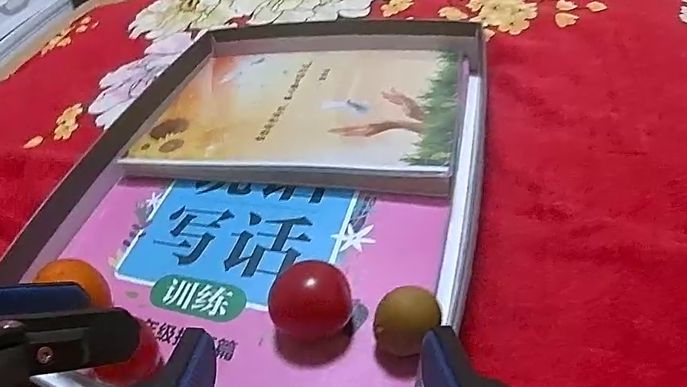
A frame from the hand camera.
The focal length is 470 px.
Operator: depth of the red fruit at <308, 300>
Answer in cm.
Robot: 17.1 cm
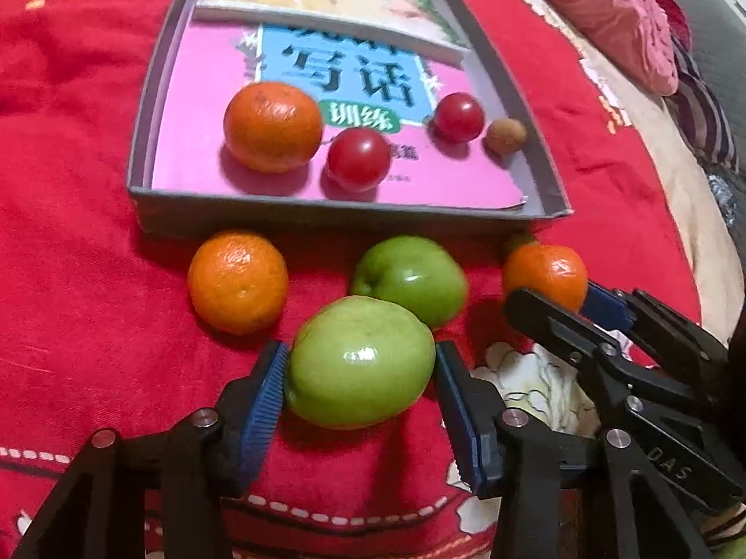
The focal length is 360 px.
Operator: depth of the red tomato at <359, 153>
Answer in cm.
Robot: 14.8 cm
